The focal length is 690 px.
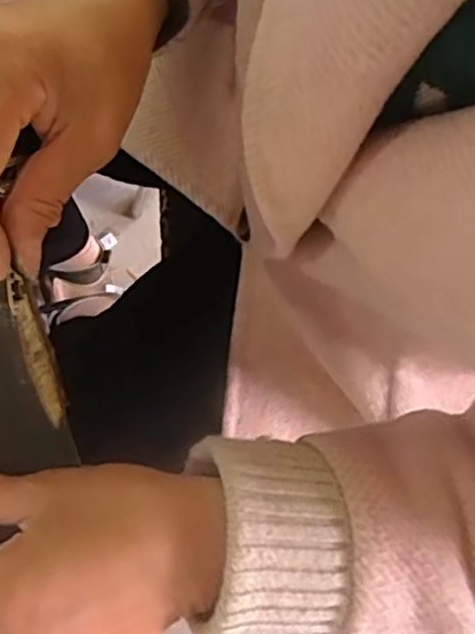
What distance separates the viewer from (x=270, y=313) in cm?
46.1

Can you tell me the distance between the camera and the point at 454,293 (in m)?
0.25

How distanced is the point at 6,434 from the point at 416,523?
0.598ft

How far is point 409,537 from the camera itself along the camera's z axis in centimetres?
28.7

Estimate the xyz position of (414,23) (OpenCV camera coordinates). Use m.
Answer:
(0.052, -0.088, 0.208)

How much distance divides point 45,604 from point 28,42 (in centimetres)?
19.1

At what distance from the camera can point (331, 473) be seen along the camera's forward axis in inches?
11.81

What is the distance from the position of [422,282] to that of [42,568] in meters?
0.17

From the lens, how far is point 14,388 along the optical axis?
0.33 metres

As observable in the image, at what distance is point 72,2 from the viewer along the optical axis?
9.16 inches

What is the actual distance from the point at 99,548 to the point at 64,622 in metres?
0.03

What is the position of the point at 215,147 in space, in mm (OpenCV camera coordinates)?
(-14, -102, 407)

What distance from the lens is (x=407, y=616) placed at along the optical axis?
0.29 meters

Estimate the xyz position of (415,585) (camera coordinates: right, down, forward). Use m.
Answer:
(0.063, 0.097, 0.287)

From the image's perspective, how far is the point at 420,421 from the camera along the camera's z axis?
36.7cm

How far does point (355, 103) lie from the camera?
0.23 m
